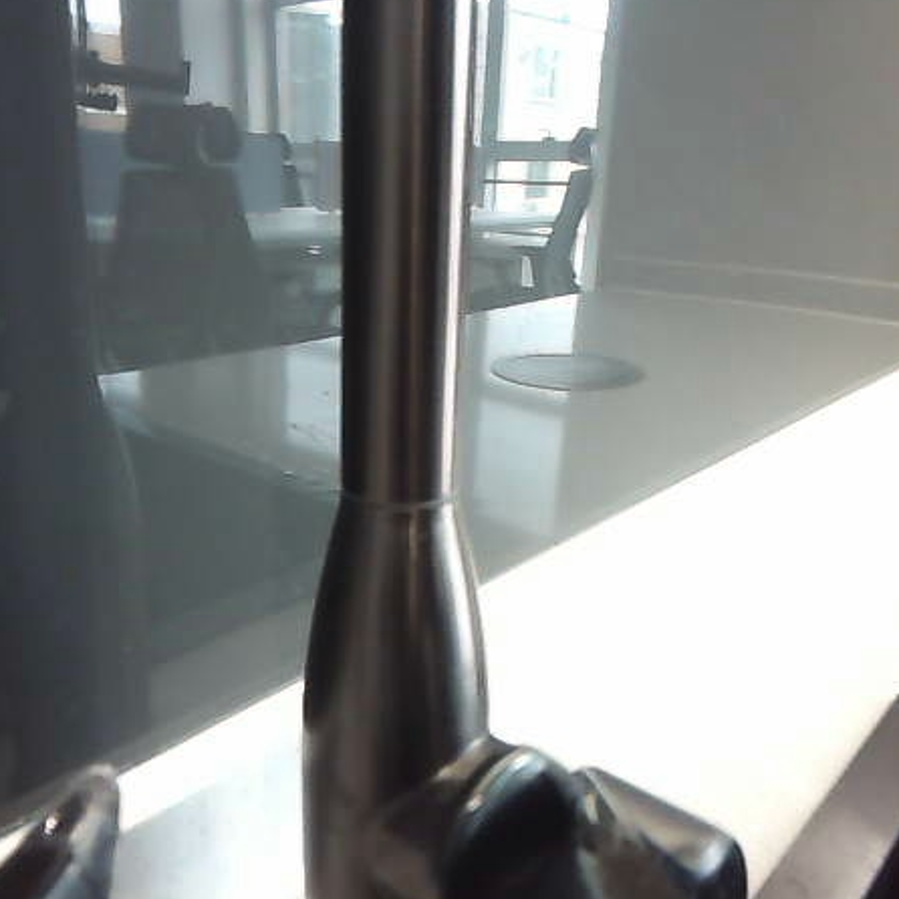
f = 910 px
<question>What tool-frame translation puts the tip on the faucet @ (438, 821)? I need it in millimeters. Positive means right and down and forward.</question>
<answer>[11, 68, 53]</answer>
